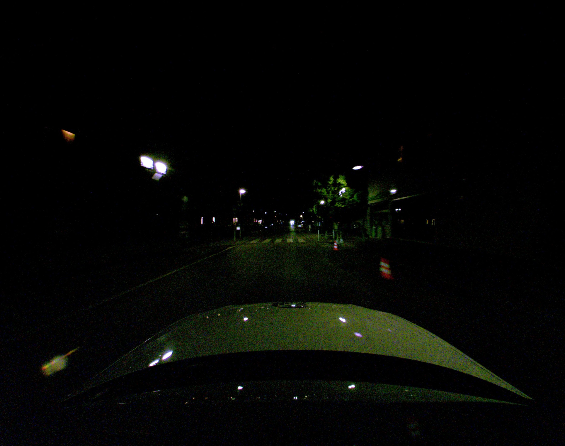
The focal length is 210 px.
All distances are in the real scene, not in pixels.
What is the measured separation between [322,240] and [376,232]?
529cm

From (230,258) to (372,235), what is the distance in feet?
46.3

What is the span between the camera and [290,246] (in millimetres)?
13849

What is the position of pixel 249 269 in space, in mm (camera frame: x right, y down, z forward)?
(-1226, 1590, 7059)

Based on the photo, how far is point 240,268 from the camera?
726cm

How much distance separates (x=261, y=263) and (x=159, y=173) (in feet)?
23.3

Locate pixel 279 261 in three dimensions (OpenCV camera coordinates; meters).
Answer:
(-0.26, 1.60, 8.73)

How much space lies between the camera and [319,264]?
25.4 feet

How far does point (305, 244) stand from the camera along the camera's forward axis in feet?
49.3

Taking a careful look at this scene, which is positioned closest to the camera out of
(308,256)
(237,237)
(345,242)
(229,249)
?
(308,256)

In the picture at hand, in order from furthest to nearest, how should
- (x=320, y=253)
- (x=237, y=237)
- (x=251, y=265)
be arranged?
1. (x=237, y=237)
2. (x=320, y=253)
3. (x=251, y=265)

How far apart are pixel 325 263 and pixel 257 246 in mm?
6902

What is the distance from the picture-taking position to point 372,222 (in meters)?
18.6

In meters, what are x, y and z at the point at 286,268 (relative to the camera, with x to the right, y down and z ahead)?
(-0.01, 1.57, 7.22)

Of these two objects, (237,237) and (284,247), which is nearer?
(284,247)

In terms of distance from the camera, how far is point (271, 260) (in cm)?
890

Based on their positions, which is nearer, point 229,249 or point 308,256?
point 308,256

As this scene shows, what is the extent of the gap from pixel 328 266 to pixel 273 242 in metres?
10.5

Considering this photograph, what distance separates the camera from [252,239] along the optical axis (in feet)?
68.2

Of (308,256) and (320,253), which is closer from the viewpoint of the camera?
(308,256)

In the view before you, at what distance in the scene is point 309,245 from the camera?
1411 centimetres

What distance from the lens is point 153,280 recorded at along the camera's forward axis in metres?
5.85

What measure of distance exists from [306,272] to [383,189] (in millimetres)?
12599
